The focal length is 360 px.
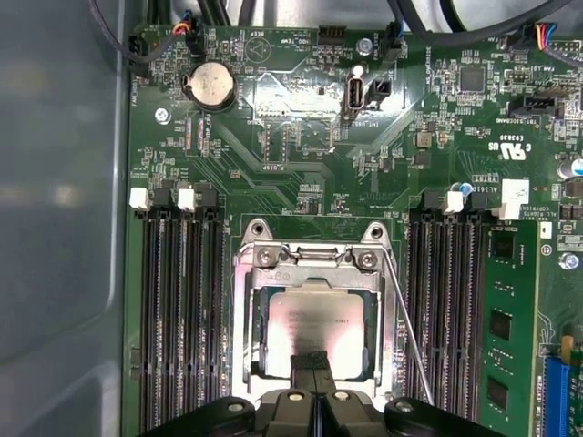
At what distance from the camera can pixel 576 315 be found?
170mm

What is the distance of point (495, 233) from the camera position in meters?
0.158

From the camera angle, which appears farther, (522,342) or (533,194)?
(533,194)

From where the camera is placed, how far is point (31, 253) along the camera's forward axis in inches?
4.41

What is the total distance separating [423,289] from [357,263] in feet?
0.111

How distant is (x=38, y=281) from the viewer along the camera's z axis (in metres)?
0.116

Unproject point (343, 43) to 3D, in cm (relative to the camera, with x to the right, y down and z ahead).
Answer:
(2.6, -8.4, 16.9)

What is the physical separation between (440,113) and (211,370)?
0.163 meters

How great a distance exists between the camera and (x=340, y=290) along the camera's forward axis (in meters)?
0.163

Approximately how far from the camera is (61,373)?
0.425ft

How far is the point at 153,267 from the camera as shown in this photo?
0.551 ft

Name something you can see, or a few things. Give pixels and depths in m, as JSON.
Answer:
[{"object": "cpu cover", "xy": [245, 309], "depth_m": 0.167}, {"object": "seated cpu", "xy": [315, 319], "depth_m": 0.162}]

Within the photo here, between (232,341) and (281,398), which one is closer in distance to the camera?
(281,398)

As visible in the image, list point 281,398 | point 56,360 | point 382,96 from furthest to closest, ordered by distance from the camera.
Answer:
1. point 382,96
2. point 56,360
3. point 281,398

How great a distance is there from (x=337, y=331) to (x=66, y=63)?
150 millimetres

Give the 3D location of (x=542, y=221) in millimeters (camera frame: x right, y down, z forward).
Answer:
(121, 0, 171)

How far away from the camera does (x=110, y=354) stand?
0.534 ft

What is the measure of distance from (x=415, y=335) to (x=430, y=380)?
0.022 metres
